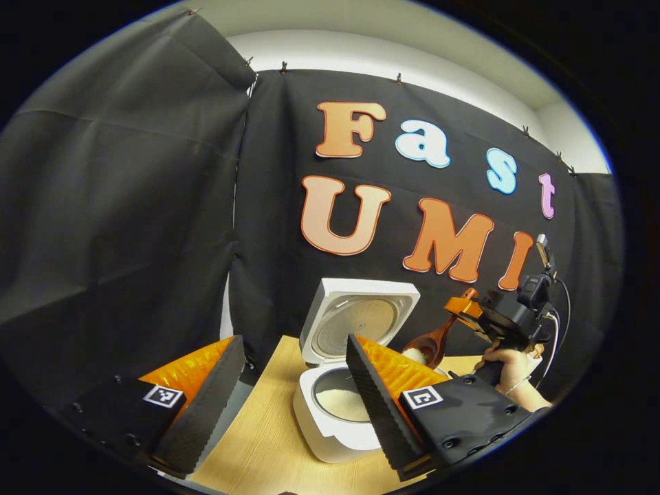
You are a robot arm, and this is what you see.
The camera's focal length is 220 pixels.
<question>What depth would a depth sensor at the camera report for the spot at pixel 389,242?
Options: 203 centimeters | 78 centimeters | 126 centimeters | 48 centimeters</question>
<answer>78 centimeters</answer>
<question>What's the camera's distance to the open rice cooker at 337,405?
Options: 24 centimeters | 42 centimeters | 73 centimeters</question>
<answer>42 centimeters</answer>
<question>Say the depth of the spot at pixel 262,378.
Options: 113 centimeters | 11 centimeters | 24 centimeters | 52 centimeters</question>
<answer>52 centimeters</answer>
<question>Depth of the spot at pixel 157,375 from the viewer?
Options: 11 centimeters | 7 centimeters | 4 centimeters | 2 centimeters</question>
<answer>7 centimeters</answer>
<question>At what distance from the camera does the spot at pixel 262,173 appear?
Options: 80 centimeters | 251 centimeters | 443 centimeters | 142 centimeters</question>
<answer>80 centimeters</answer>
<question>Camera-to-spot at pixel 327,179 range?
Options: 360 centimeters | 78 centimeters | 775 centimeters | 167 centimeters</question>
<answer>78 centimeters</answer>
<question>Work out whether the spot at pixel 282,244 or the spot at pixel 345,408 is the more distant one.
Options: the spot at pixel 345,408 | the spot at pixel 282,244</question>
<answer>the spot at pixel 282,244</answer>
